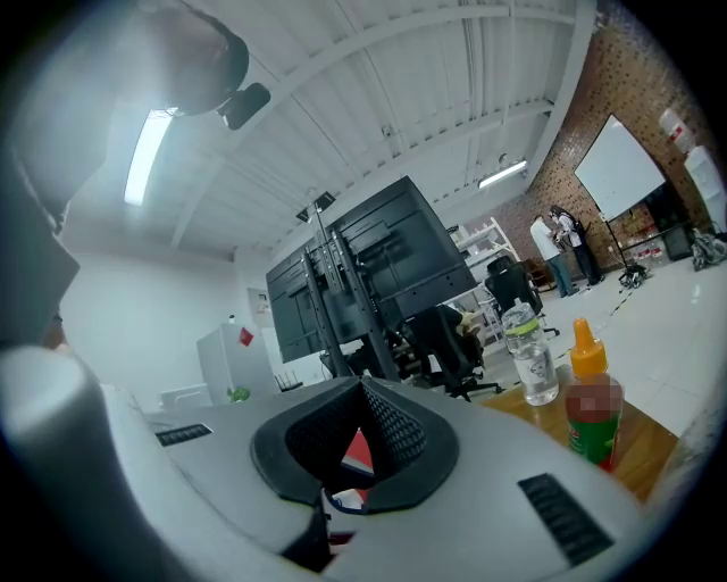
Okay, point x=232, y=366 versus point x=451, y=277: which one's closer to the camera?
Point x=451, y=277.
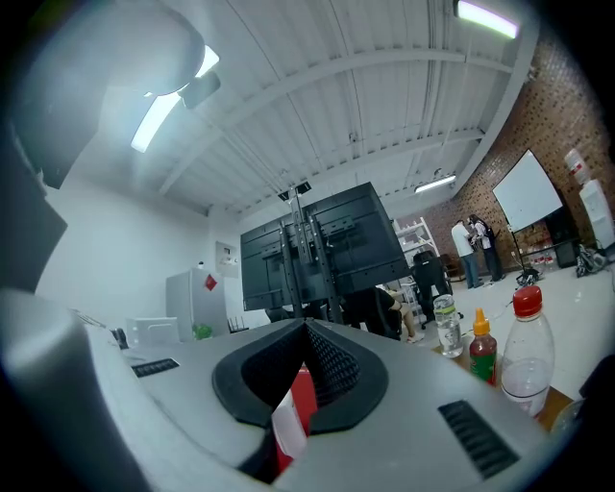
Okay, point x=217, y=299 versus point x=347, y=147: which one's closer to the camera?
Point x=217, y=299.
